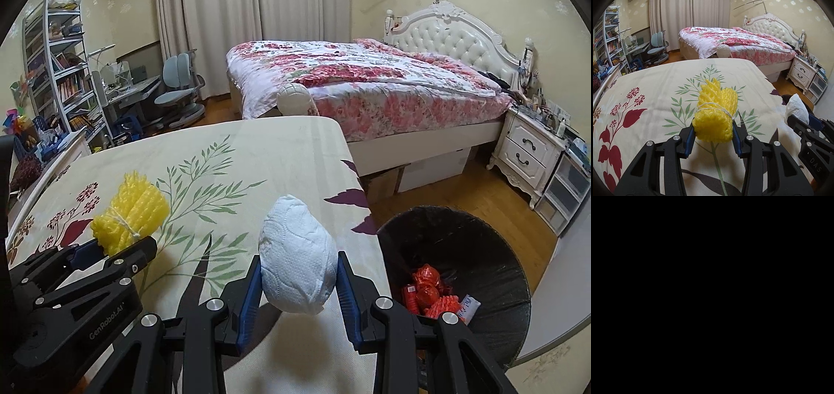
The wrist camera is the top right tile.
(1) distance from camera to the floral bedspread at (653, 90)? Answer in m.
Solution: 0.221
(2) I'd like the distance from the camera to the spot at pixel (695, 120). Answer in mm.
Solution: 91
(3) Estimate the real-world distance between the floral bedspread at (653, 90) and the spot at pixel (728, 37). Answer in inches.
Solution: 30.5
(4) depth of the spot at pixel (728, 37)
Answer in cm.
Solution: 70.9
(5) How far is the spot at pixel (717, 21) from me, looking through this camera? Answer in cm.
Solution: 228.1
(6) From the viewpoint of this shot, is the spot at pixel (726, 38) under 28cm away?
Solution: No
